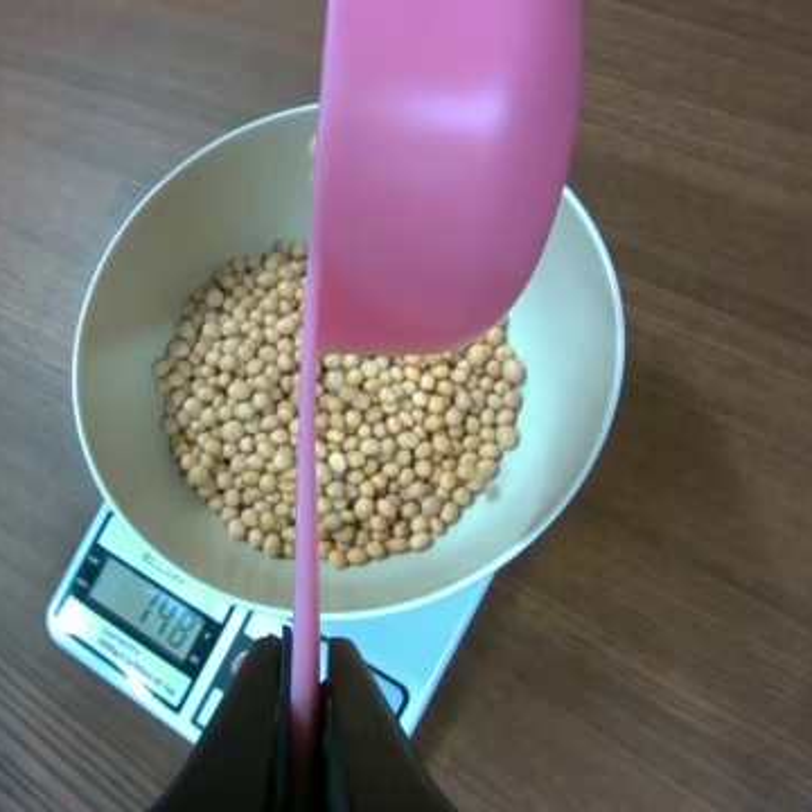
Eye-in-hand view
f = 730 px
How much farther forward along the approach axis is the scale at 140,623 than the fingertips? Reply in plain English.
Moving straight along its axis, the tool tip reaches the level of the scale at 140,623 after 15.9 cm.
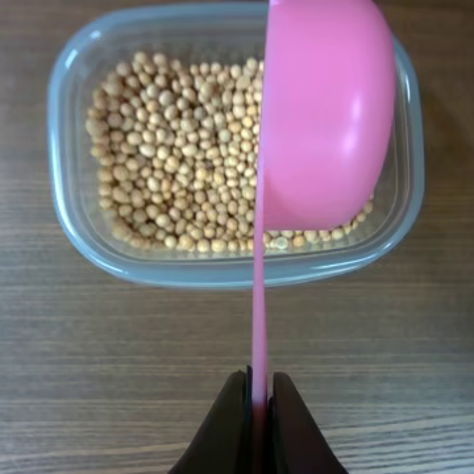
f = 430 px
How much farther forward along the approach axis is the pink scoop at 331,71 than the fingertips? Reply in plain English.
Moving straight along its axis, the tool tip reaches the level of the pink scoop at 331,71 after 3.7 cm.
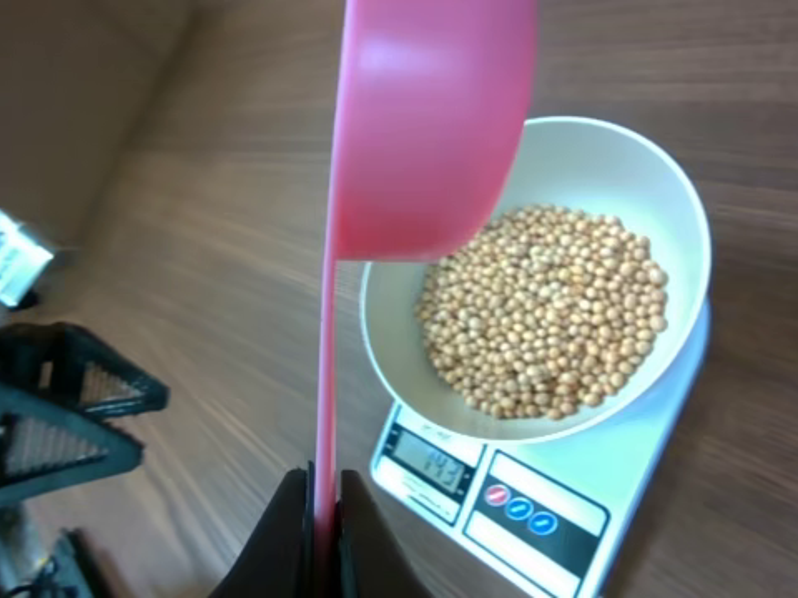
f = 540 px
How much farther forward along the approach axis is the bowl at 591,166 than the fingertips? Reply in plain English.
Moving straight along its axis, the tool tip reaches the level of the bowl at 591,166 after 20.9 cm.
